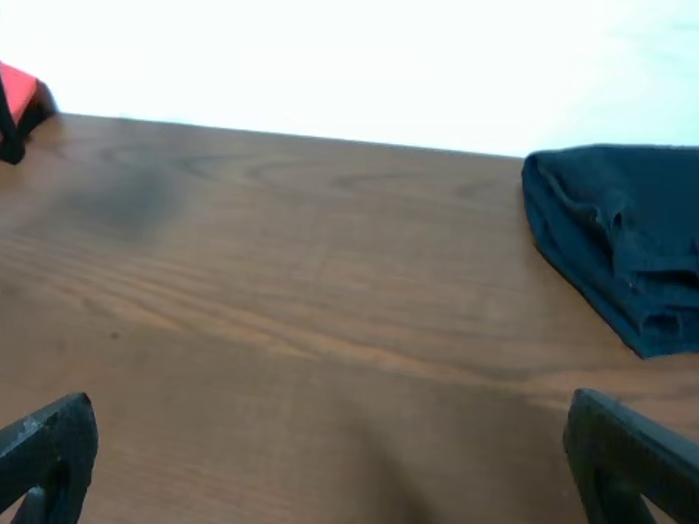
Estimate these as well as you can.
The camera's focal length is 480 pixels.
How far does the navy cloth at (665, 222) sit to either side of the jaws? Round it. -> Best guess: 0.28 metres right.
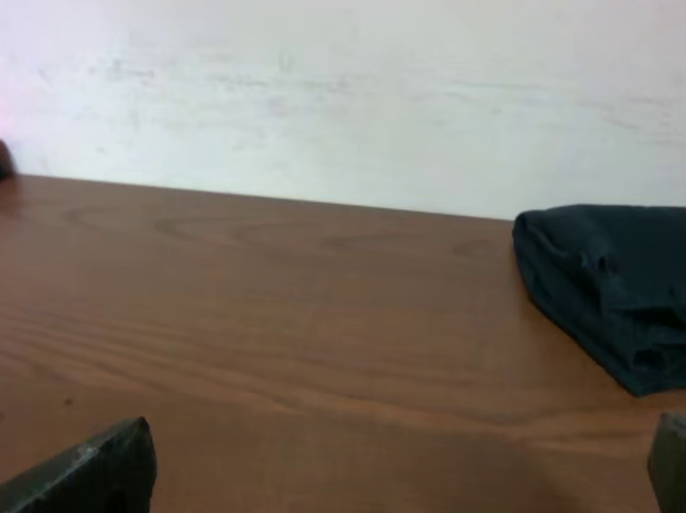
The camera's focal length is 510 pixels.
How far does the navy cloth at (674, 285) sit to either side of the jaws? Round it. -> Best guess: 0.24 metres right.
